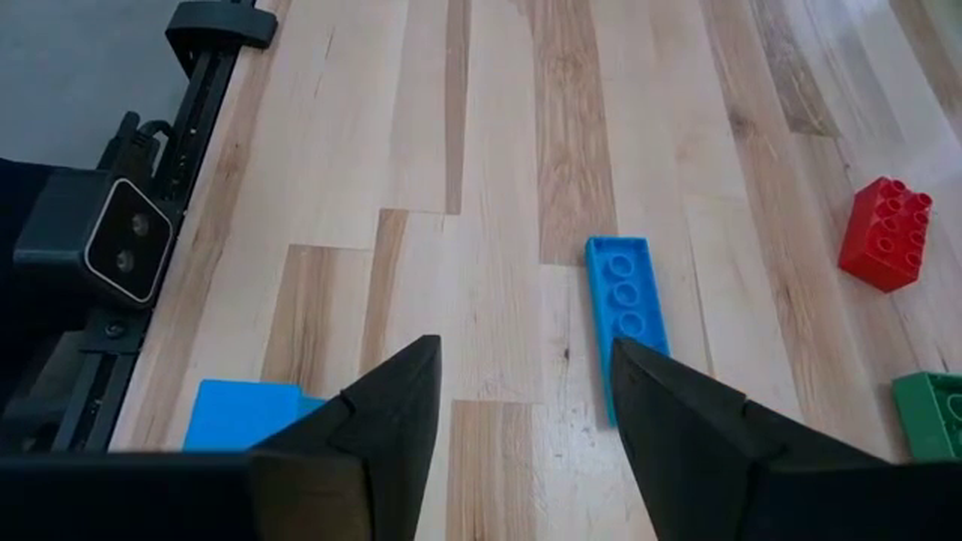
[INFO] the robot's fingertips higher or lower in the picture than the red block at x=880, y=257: lower
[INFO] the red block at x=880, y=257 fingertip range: 0.27 metres
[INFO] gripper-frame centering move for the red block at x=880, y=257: 0.21 metres right, 0.03 metres down
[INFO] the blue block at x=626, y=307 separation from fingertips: 0.15 metres
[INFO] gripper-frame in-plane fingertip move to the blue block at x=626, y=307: 0.06 metres right, 0.05 metres down
